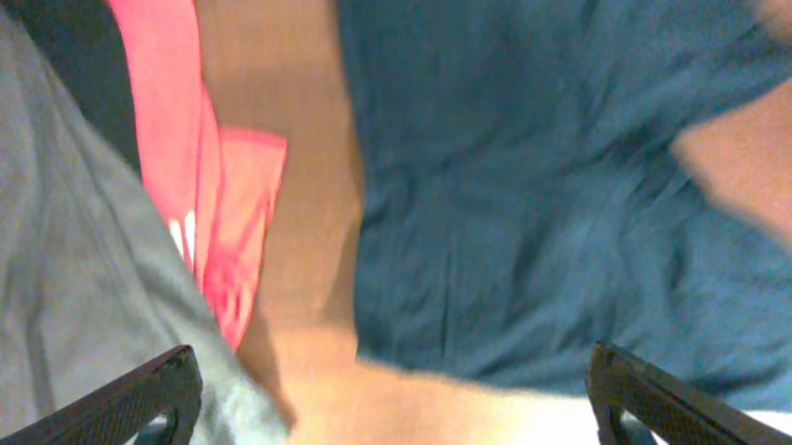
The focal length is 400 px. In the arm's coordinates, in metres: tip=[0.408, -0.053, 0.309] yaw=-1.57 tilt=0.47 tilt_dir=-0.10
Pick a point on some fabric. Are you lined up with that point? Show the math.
Fabric: pixel (548, 242)
Where the gripper would land: (381, 258)
Offset right in the picture ≈ 0.179 m
Offset up in the picture ≈ 0.017 m
Picture right, in the arm's axes = (cos(yaw), sin(yaw)) = (cos(-1.57), sin(-1.57)) = (0.001, -1.000)
Picture up, in the arm's axes = (-sin(yaw), cos(yaw)) = (1.000, 0.001)
Move = offset right * picture right + offset up * picture up = 0.179 * (0.001, -1.000) + 0.017 * (1.000, 0.001) = (0.017, -0.179) m
Target = tip + move = (0.408, -0.053) + (0.017, -0.179) = (0.425, -0.232) m
Length of the move = sqrt(0.017^2 + (-0.179)^2) = 0.180 m
Lined up (within 0.02 m)? 0.180 >= 0.02, so no
